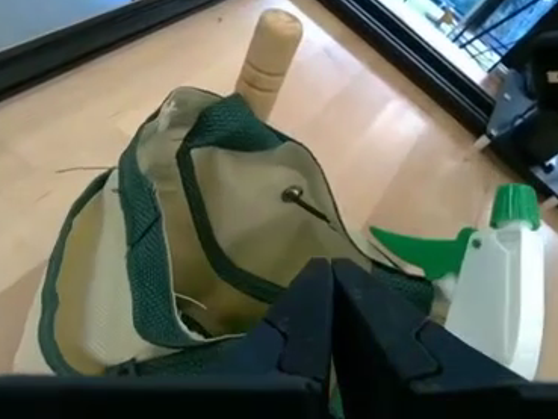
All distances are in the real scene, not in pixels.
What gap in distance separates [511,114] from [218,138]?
50.9 centimetres

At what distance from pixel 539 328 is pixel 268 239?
0.373ft

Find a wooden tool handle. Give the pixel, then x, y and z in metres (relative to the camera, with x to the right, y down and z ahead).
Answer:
[272, 50], at (-0.002, -0.061, 0.187)

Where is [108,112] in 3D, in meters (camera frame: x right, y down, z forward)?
(-0.121, -0.069, 0.345)

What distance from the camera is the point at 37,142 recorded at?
0.307m

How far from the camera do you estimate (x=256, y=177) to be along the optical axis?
0.686 ft

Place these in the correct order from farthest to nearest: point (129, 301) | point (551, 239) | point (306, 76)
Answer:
point (551, 239), point (306, 76), point (129, 301)

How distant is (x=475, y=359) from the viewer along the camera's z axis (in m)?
0.064

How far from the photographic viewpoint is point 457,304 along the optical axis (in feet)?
0.606

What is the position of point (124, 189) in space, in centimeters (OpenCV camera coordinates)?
(-5.6, -0.7, 17.6)

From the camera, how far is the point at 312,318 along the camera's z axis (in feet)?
0.248

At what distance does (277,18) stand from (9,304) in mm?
196

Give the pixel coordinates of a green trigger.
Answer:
(428,253)

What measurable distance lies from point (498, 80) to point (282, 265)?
0.580 meters

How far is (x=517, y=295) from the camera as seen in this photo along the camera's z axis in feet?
0.559

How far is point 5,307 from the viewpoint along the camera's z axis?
0.250m

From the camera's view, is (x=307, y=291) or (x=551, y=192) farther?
(x=551, y=192)

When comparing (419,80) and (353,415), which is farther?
(419,80)

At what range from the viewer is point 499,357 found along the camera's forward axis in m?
0.168
